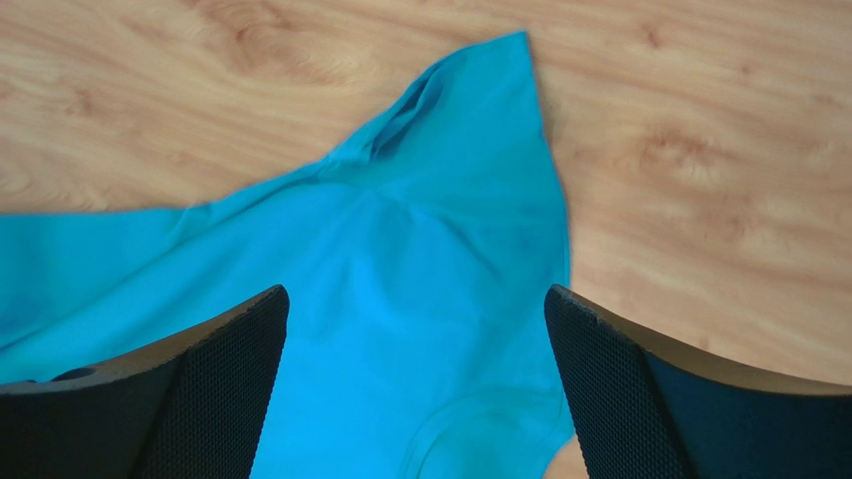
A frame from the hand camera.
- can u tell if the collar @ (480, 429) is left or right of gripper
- The collar @ (480, 429)? right.
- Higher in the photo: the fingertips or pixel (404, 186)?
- Pixel (404, 186) is higher in the photo.
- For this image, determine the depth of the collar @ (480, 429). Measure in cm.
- Depth: 30.6 cm.
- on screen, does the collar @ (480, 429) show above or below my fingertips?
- In the image, the collar @ (480, 429) is below the fingertips.
